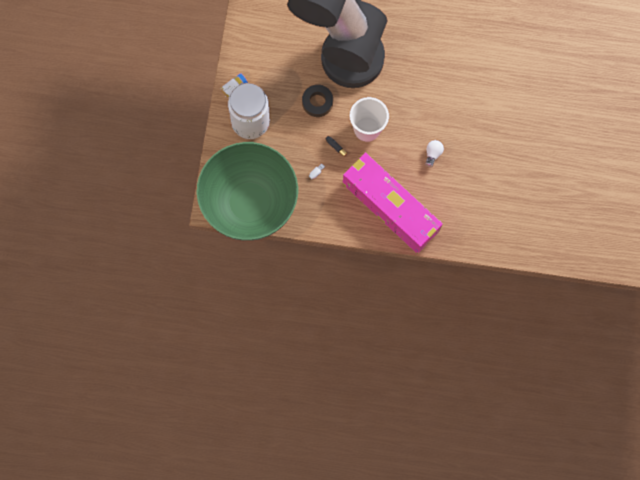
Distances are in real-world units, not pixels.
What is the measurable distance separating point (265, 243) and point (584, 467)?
945 mm

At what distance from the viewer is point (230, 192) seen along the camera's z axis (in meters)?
2.316

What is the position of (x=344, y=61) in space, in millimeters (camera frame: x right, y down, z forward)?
(47, -345, 2279)

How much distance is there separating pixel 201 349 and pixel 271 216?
0.683 meters

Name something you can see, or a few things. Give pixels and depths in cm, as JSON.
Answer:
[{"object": "bulb", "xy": [433, 152], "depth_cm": 231.7}]

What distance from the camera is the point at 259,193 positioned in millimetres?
2318

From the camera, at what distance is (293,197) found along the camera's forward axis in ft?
7.434

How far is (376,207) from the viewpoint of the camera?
7.433ft

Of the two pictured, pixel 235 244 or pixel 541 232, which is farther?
pixel 235 244

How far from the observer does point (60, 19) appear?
3.084 meters

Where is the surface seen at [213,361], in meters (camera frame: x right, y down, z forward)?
(-0.259, 0.296, 2.870)

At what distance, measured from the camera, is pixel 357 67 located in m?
2.284

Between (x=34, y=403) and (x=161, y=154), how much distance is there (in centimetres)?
69.3

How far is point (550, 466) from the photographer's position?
2819 millimetres

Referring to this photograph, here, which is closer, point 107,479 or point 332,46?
point 332,46

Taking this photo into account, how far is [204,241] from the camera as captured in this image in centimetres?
294.3

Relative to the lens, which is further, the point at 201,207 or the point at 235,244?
the point at 235,244

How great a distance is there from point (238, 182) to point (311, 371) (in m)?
0.712
